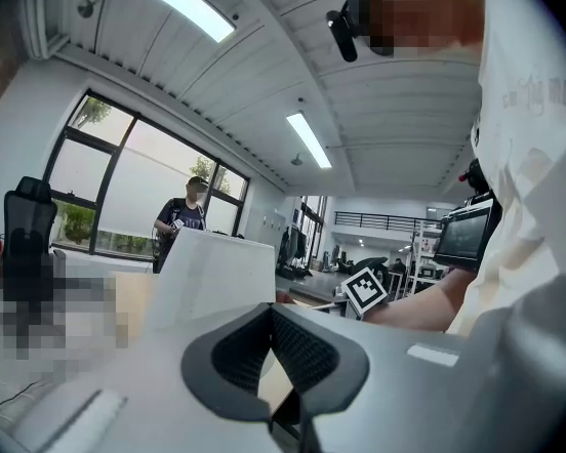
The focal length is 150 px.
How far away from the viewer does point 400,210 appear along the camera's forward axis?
374.1 centimetres

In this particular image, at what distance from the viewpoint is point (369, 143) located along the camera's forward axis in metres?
2.132

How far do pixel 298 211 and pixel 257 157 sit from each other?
2.082 m

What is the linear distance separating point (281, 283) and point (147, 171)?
3689 mm

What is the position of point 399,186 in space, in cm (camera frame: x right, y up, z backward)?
(264.0, 90.3, -303.8)

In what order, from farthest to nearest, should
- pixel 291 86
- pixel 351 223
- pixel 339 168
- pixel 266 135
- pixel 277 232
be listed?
pixel 351 223 > pixel 277 232 > pixel 339 168 > pixel 266 135 > pixel 291 86

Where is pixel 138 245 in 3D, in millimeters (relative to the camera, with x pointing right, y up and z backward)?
(-2197, -298, -1789)

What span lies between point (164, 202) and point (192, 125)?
53.21 inches

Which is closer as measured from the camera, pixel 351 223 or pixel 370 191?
pixel 370 191

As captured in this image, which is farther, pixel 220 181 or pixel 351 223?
pixel 351 223

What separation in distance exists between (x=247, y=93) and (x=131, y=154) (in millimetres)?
1889

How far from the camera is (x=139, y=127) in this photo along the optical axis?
1.537m

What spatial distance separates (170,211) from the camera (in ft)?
3.930

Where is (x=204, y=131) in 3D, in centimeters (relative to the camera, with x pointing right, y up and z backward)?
(-128.4, 160.4, -214.7)

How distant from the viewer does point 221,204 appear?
3096mm

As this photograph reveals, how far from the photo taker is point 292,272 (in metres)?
4.376

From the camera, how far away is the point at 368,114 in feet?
5.254

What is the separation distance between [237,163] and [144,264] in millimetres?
2545

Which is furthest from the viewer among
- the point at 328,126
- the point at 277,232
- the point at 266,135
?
the point at 277,232

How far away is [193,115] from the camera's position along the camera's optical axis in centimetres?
190.5

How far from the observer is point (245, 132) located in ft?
7.949

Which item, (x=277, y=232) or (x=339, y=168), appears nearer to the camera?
(x=339, y=168)

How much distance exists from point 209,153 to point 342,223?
3.962 meters
